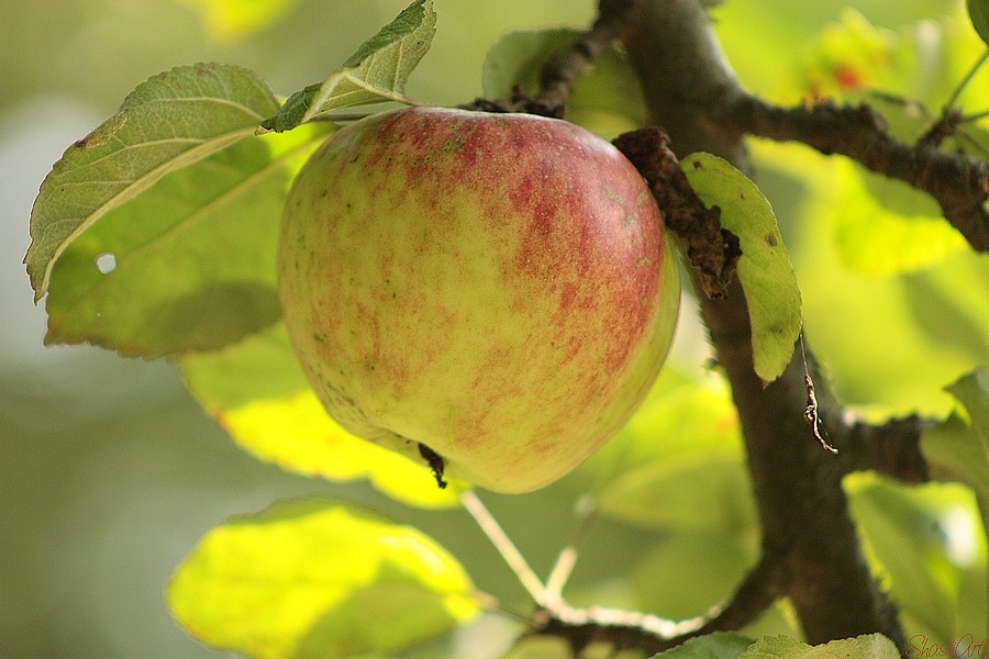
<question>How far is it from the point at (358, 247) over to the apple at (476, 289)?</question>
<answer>Straight line: 2.2 cm.</answer>
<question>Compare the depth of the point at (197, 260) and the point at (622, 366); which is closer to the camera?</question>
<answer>The point at (622, 366) is nearer.</answer>
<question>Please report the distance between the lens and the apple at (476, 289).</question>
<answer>It's about 25.9 cm away.</answer>
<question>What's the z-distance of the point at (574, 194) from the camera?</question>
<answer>I'd say 26.4 cm.</answer>
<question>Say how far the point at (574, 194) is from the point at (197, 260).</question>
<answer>Looks like 10.2 cm.</answer>
